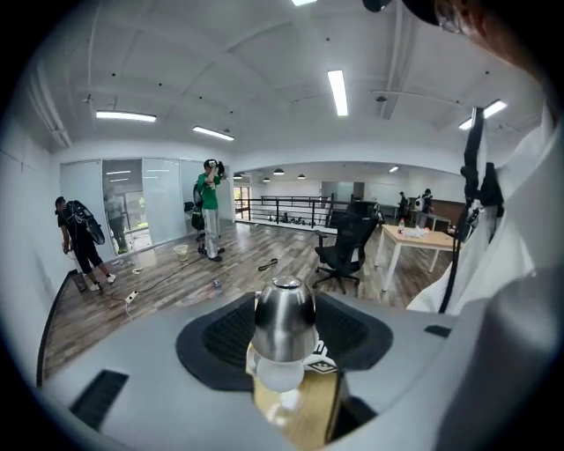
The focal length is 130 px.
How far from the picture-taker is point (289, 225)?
15.263 ft

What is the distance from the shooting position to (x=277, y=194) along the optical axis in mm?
5803

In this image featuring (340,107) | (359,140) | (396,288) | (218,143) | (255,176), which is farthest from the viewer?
(255,176)

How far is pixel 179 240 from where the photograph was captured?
11.017 ft

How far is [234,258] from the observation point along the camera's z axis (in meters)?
2.470

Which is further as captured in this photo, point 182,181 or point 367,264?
point 182,181

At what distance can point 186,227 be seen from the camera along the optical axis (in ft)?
12.083

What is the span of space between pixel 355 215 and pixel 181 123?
5.183 meters

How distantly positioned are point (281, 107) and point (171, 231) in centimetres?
480.7

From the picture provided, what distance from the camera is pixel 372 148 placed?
285.8 cm

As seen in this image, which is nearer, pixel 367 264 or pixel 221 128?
pixel 367 264

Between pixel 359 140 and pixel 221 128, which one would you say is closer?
pixel 359 140

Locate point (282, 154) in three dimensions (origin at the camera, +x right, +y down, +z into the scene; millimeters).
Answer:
(-54, -2301, 3931)

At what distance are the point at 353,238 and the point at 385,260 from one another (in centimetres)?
179.4

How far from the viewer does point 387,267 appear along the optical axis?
6.772ft

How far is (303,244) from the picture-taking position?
3.212 meters

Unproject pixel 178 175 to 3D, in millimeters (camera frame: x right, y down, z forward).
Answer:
(-3187, -1543, 3255)

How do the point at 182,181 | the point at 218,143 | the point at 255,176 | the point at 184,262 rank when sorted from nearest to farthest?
the point at 184,262, the point at 182,181, the point at 218,143, the point at 255,176

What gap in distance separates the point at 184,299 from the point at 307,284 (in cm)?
165.1

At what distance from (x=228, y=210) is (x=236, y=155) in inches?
86.84

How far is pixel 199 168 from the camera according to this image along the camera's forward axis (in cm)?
379.3

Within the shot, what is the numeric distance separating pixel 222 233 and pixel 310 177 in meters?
4.077

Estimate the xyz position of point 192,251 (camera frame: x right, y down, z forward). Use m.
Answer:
(-2.106, 0.572, 2.688)
